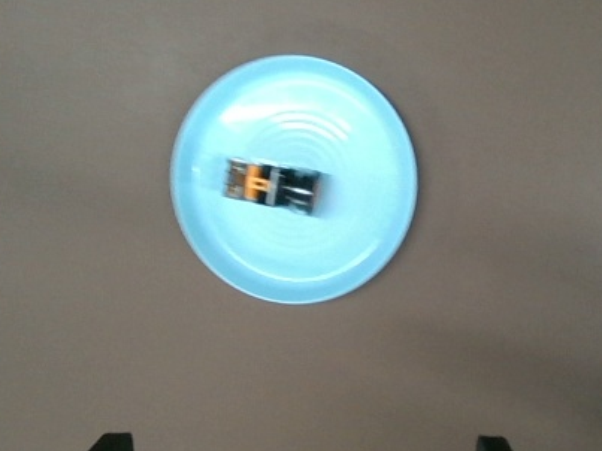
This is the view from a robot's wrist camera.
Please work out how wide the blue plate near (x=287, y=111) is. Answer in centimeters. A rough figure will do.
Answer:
19 cm
